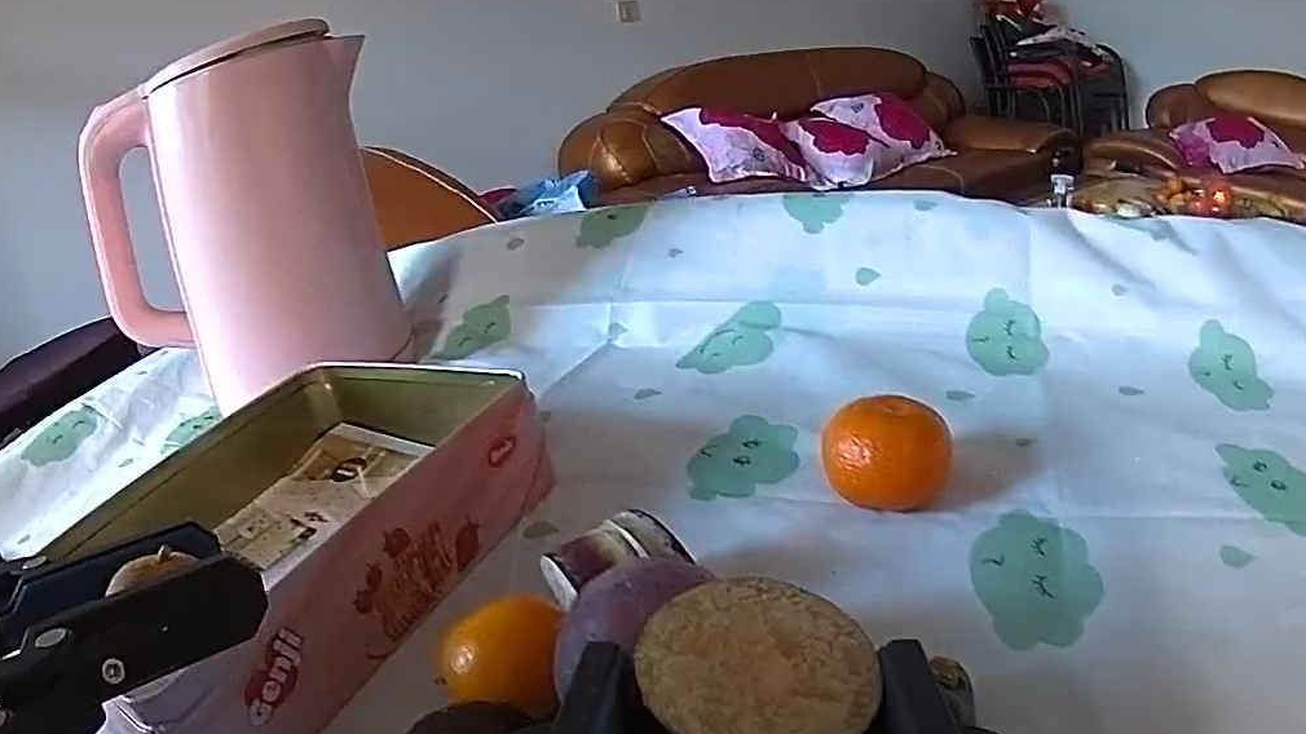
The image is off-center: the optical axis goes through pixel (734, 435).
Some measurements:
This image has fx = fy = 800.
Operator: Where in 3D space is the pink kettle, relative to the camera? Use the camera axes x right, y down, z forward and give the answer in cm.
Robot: (-27.1, -18.0, 33.8)
